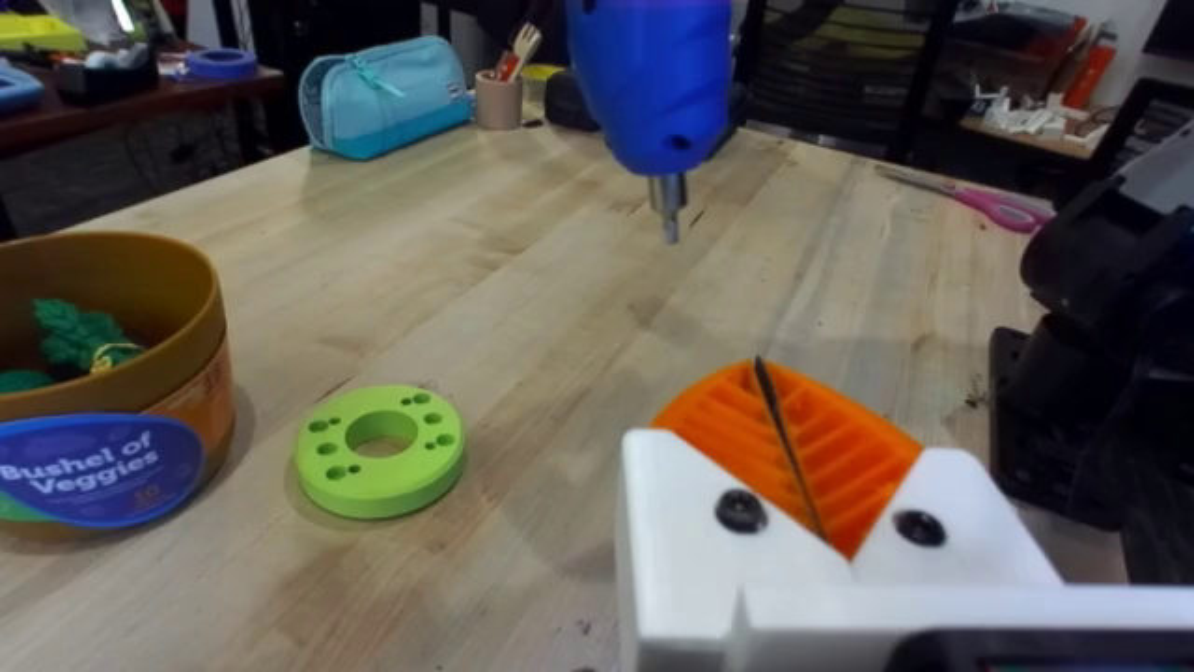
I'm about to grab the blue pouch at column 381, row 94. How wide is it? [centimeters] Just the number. 11.0
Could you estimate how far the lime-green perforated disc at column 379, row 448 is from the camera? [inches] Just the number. 14.6
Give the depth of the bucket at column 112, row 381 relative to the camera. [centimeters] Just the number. 28.0
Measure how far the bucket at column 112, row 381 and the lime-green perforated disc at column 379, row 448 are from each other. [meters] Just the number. 0.130
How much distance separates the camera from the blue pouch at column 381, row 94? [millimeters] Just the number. 716
